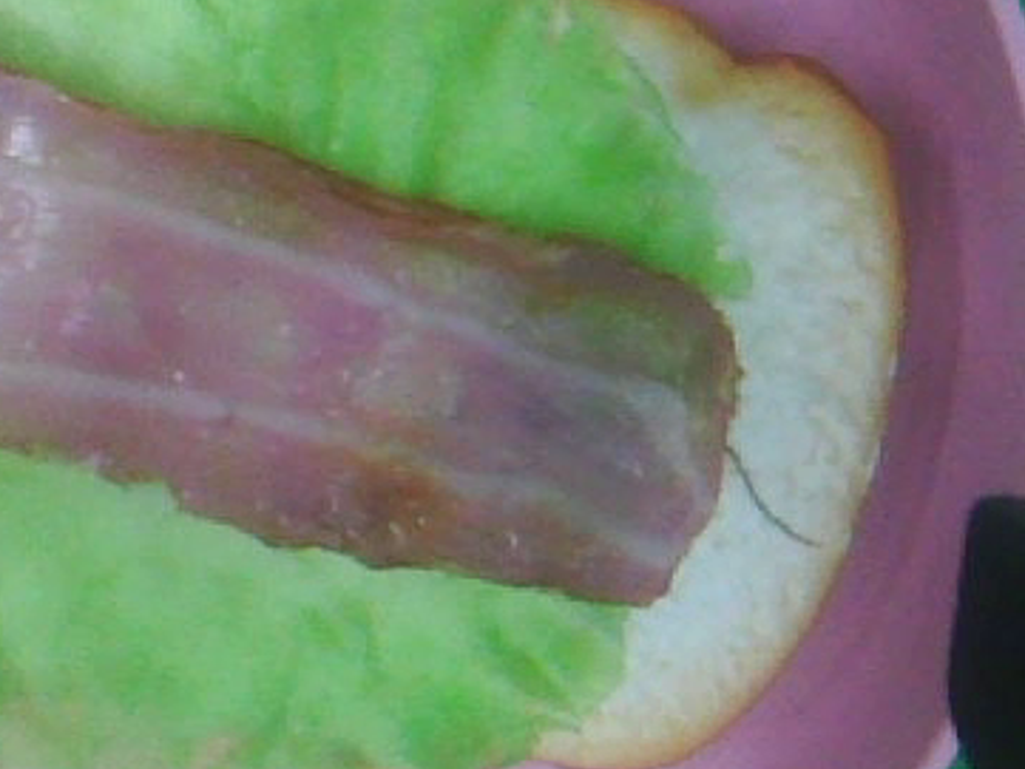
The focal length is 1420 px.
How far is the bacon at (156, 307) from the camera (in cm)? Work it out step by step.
True size: about 4.2 cm
Edges: (102, 469), (216, 133)
Size in the image = sqrt((216 - 102)^2 + (469 - 133)^2) = 355 px
Depth = focal length * true size / size in the image = 1420 * 4.2 / 355 = 16.8 cm
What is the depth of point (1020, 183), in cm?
17.0
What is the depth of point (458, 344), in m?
0.165
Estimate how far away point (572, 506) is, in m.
0.173
